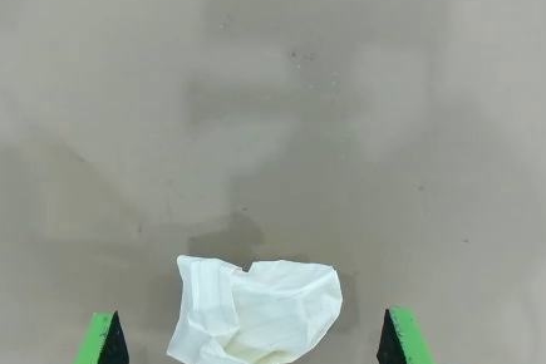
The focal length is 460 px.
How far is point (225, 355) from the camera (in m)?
0.13
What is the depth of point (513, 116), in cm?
14.0
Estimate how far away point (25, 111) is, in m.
0.15
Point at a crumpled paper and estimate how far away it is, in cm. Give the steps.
Pixel: (256, 318)
Endpoints: (179, 312), (330, 326)
Apparent span = √((330 - 179)² + (326 - 312)²) = 152 px
Physical span ≈ 4.8 cm
Depth = focal length × physical span / apparent span = 460 × 4.8 / 152 = 14.5 cm
